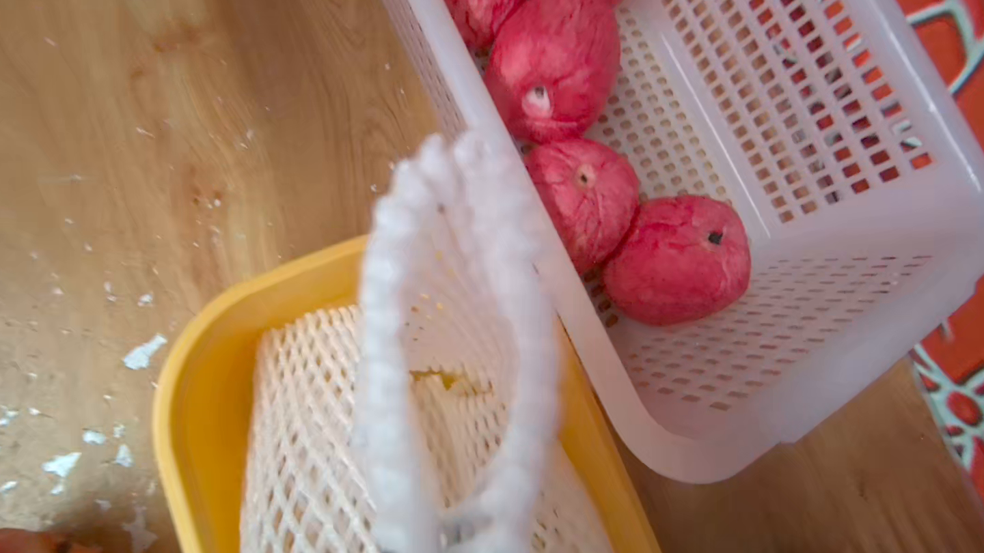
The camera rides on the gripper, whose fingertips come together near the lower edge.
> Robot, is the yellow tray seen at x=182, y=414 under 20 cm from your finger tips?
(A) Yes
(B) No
A
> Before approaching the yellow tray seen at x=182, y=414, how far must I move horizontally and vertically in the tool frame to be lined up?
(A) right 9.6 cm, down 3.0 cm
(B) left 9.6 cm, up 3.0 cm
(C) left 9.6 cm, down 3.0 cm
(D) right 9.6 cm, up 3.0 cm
C
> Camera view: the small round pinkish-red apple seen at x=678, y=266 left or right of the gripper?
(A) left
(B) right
B
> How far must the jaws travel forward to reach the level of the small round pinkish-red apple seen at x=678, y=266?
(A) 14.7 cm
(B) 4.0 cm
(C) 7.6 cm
A
